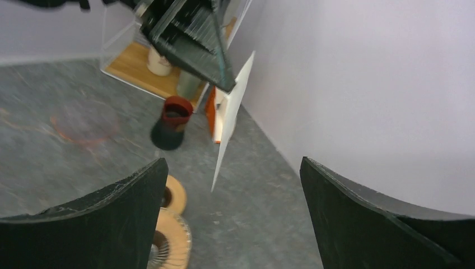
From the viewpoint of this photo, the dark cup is 606 mm away.
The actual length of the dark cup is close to 149 mm.
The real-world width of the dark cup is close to 64 mm.
